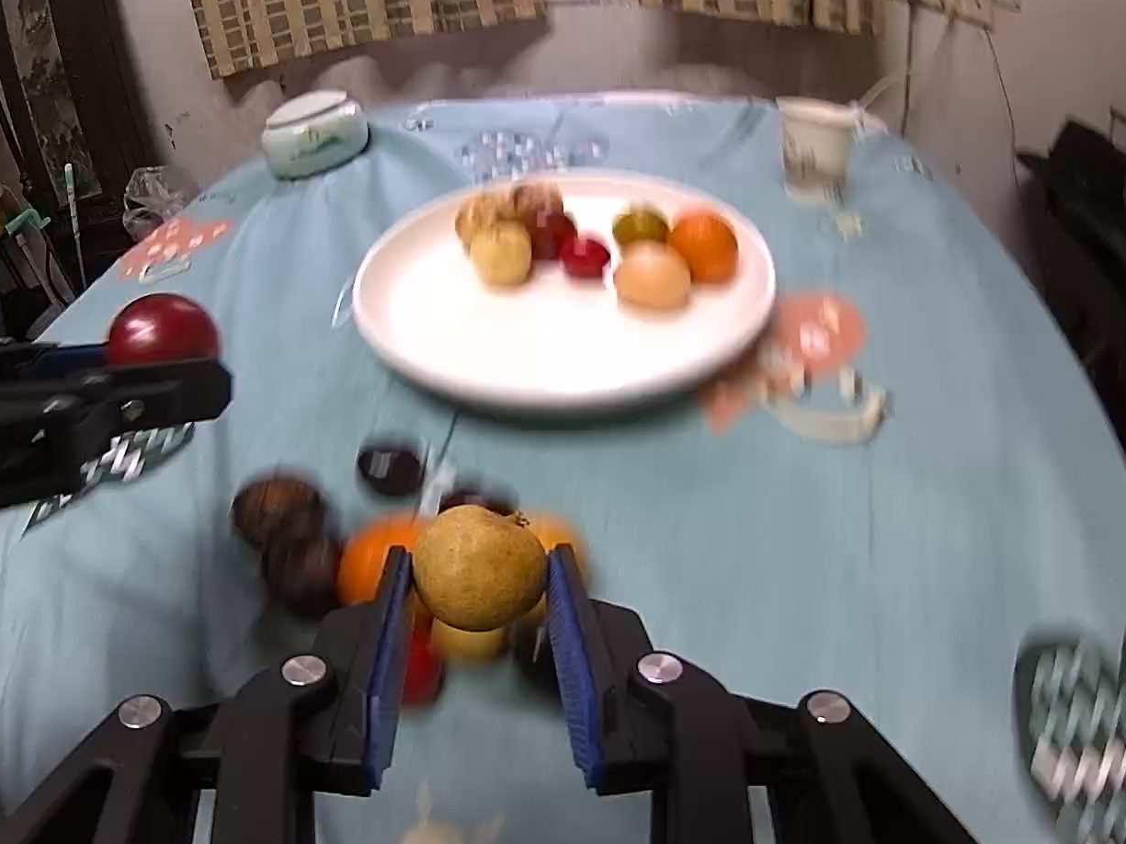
[INFO] breadth of the pale yellow fruit @ x=504, y=248: 4 centimetres
[INFO] deeper object, the tan round fruit @ x=479, y=567 vs the pale yellow fruit @ x=504, y=248: the pale yellow fruit
[INFO] depth to the orange @ x=703, y=240: 30 centimetres
